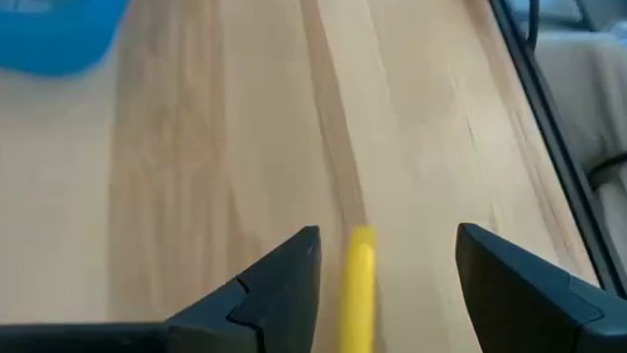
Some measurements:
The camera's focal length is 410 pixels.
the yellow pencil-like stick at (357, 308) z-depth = 16.3 cm
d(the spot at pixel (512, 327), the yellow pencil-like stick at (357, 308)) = 9.4 cm
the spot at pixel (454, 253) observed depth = 19.5 cm
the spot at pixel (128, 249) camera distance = 16.1 cm
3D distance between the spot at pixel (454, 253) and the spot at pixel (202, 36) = 16.5 cm
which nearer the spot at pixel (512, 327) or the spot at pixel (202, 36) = the spot at pixel (512, 327)
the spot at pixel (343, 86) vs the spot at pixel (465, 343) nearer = the spot at pixel (465, 343)
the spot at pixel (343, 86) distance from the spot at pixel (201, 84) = 7.2 cm
